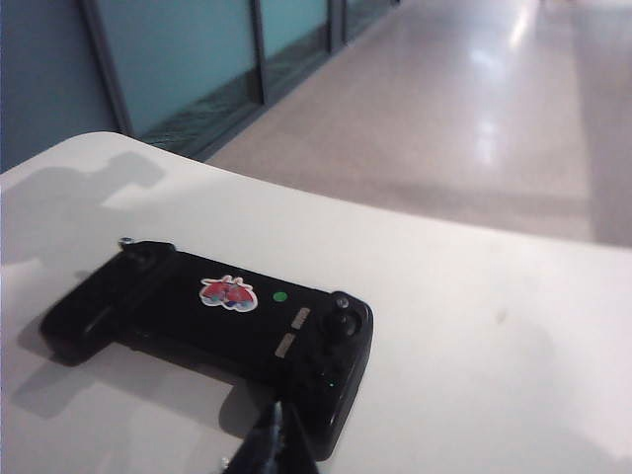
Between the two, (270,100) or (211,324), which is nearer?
(211,324)

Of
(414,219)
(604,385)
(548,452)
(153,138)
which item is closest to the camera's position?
(548,452)

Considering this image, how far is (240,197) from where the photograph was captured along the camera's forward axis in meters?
0.483

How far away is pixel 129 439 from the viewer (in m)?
0.278

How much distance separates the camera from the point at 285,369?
0.273m

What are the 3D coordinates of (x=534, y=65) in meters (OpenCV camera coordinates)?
(1.329, -1.061, 2.818)

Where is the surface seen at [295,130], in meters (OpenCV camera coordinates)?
(-0.126, -0.507, 2.171)

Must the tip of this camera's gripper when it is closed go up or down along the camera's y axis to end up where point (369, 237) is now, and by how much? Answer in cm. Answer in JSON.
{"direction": "up", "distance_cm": 3.5}

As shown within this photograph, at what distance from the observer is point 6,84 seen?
112.1cm

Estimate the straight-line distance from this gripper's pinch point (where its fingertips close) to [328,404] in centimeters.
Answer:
16.4

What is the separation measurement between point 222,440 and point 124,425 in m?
0.065

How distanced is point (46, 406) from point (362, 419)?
20.7 cm

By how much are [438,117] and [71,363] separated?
7.228 ft

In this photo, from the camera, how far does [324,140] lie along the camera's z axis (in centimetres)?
209.2

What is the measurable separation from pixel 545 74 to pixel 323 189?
1815 mm

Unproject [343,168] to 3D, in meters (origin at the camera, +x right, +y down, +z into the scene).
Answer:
(0.090, -0.282, 1.884)

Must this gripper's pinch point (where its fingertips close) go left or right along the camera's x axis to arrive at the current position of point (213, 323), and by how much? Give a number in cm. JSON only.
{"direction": "left", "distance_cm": 6.6}

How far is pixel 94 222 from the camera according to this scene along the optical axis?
45.2 centimetres

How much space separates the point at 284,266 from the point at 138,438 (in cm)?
17.5

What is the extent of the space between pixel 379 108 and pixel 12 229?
2.126 metres

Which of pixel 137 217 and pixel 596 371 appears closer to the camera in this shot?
pixel 596 371

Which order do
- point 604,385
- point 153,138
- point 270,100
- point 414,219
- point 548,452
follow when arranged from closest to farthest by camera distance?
1. point 548,452
2. point 604,385
3. point 414,219
4. point 153,138
5. point 270,100

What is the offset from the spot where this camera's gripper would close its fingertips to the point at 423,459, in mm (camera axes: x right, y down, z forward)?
(68, 94, 168)

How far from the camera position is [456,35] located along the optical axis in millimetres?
3358

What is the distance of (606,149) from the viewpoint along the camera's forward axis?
1968mm

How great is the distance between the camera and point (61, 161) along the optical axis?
54.6 cm
